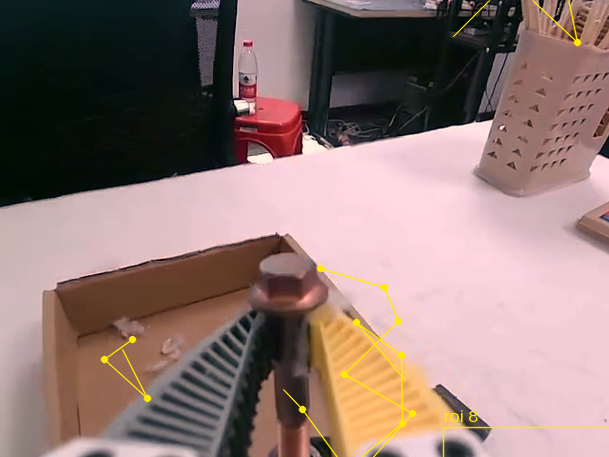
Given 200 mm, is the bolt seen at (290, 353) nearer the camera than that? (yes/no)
yes
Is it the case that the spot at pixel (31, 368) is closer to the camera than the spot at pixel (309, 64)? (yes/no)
yes
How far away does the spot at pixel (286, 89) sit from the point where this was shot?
Its depth is about 2279 mm.
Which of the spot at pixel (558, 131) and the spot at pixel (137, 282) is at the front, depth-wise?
The spot at pixel (137, 282) is closer.
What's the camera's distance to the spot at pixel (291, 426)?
Close to 135 mm.
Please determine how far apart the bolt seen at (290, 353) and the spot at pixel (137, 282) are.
They're about 234 mm apart.
